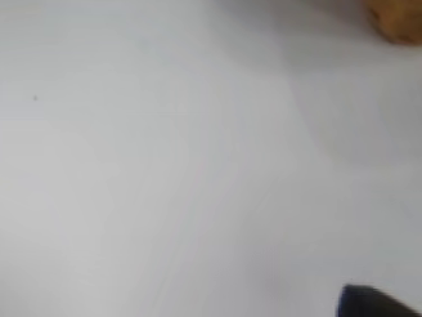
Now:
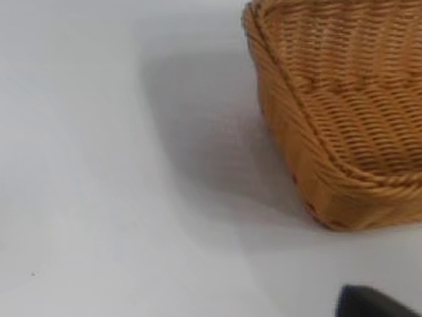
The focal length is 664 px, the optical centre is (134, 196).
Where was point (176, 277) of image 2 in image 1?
[205, 102]
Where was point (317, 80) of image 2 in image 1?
out of view
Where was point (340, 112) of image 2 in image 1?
out of view
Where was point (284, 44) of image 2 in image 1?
out of view
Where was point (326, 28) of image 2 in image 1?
out of view
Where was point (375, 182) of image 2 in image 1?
out of view
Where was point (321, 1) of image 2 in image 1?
out of view
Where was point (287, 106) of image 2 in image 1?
out of view
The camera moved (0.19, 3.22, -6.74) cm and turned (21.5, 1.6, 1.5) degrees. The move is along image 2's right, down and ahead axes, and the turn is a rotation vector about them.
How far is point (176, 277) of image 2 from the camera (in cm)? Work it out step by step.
Match in image 1: (205, 102)
Lens distortion: small
Without the rotation = (205, 102) rotated by (-21.5, -1.6, -1.5) degrees = (188, 353)
Disparity in y = 353 - 277 = 76 px
Pixels from centre = 353 - 196 = 157 px
Depth = (focal length * move down - pixels from centre * move ahead) / disparity = (664 * 3.22 - 157 * (-6.74)) / 76 = (2138.08 - (-1058.18)) / 76 = 3196.26 / 76 = 42.1 cm
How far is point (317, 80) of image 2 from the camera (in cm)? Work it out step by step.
Match in image 1: out of view, so can't triangulate
Estimated depth ~ 53.8 cm
